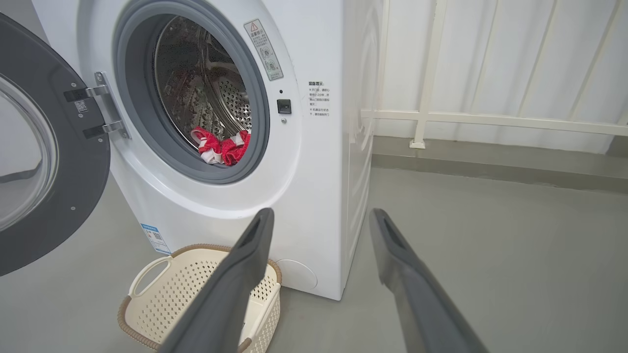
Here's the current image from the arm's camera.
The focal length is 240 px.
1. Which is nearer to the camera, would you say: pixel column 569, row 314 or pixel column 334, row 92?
That would be pixel column 334, row 92.
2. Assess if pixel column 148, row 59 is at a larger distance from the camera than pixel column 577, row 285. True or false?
false
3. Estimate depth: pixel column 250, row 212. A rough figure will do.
It's about 20 in away.
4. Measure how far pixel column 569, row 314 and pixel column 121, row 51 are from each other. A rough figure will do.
approx 44 in
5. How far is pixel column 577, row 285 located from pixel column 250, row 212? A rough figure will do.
Roughly 34 in in a straight line.
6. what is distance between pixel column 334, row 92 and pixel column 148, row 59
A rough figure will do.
It's about 17 in.
